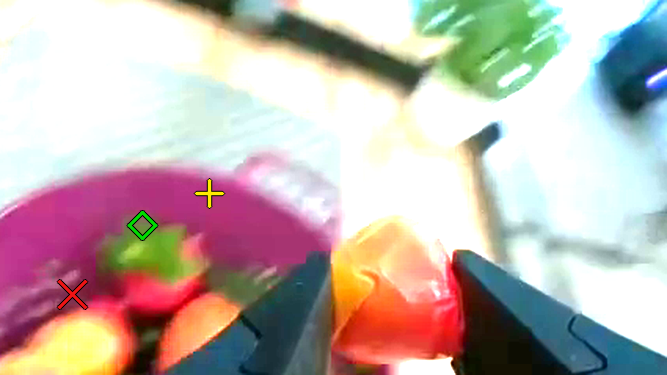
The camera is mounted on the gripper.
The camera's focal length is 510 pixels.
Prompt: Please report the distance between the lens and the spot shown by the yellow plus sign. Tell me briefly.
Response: 0.209 m, roughly.

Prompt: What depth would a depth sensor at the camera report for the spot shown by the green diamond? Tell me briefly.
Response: Maybe 0.197 m.

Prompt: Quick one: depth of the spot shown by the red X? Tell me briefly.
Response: Around 0.196 m.

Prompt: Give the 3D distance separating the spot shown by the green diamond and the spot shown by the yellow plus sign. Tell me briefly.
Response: Around 0.028 m.

